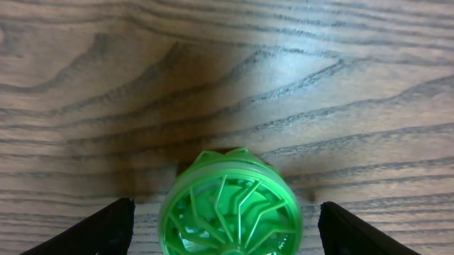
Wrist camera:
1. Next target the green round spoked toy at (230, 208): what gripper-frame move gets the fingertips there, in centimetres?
right: 0.2 cm, then up: 1.3 cm, then back: 1.2 cm
